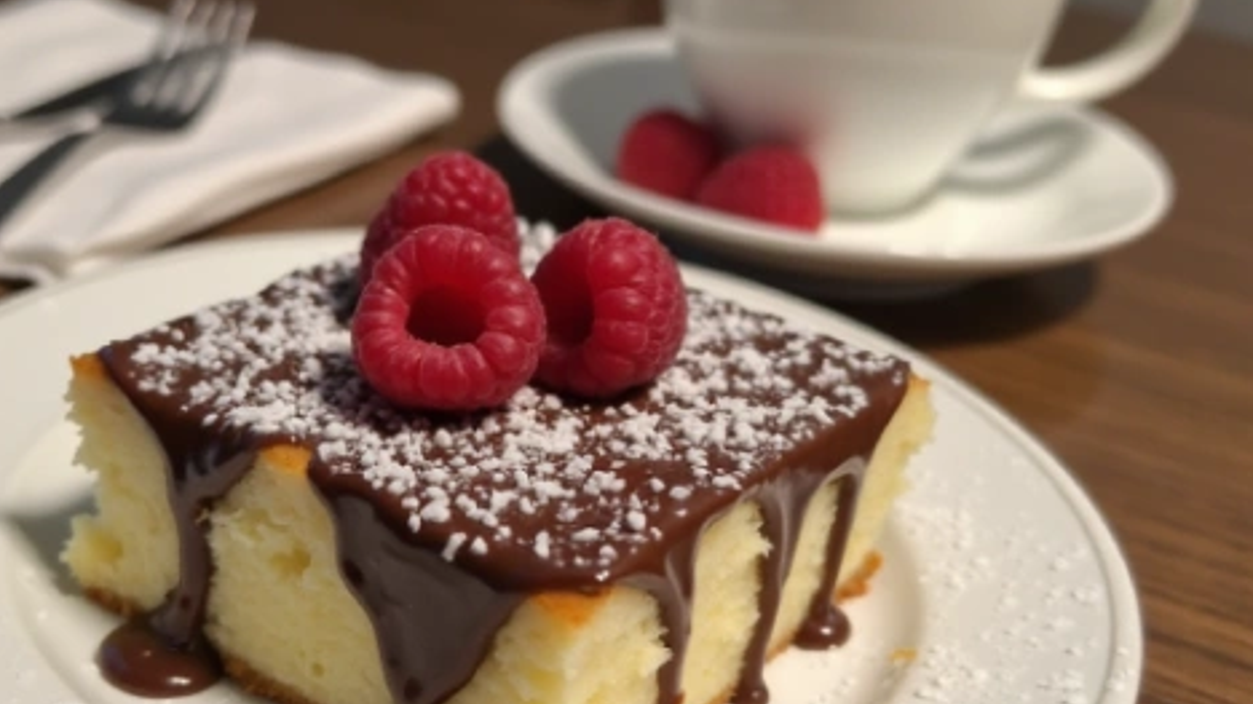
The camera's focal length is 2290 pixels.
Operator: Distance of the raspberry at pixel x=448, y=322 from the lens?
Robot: about 30.9 cm
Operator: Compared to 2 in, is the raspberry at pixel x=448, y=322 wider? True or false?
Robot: false
